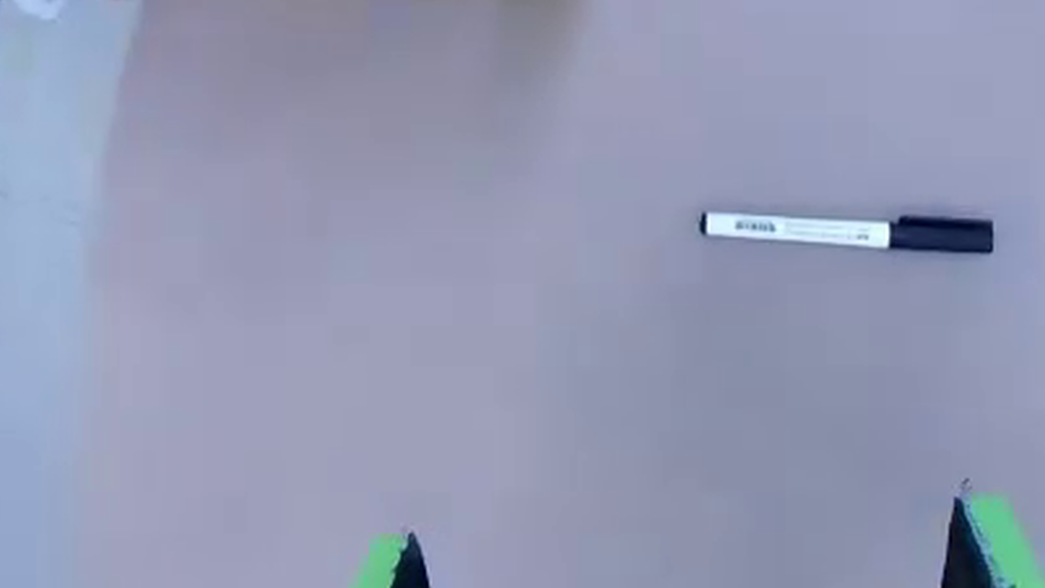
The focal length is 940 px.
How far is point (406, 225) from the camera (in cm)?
46.1
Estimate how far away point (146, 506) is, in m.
0.501
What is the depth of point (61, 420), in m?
1.533
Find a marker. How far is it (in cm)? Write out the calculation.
Pixel: (950, 235)
Endpoints: (700, 222), (991, 237)
Span in the image = √((991 − 700)² + (237 − 222)²) = 291 px
Actual span ≈ 13.6 cm
Depth = focal length × actual span ÷ span in the image = 940 × 13.6 ÷ 291 = 43.9 cm
